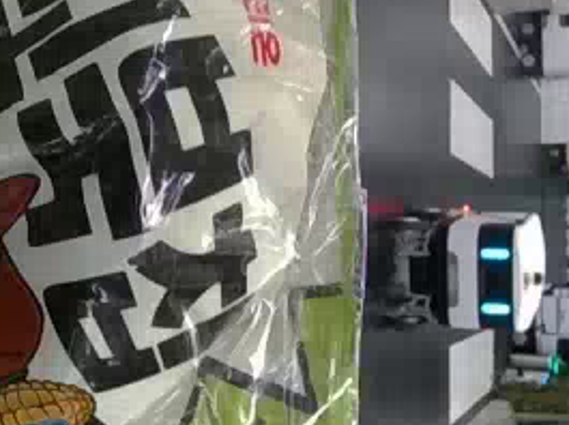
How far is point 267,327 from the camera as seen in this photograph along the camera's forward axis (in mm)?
184

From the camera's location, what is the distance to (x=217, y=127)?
0.578 ft

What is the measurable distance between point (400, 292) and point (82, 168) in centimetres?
418.4

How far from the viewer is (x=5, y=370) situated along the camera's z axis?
0.569ft

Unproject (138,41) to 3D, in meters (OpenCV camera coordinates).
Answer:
(-0.030, -0.035, 0.170)

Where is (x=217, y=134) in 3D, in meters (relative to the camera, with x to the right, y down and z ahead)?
(-0.014, -0.017, 0.176)

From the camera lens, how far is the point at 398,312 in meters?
4.289

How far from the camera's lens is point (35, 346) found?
173 mm

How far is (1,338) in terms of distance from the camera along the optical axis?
17.3 cm

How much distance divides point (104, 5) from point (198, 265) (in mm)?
57

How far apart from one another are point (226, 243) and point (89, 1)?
58 millimetres

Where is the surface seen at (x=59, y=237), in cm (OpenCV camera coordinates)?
(-4.6, 0.5, 17.1)

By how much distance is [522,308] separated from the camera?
13.139 ft

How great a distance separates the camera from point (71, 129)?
0.170 metres

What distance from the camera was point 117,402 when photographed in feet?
0.572
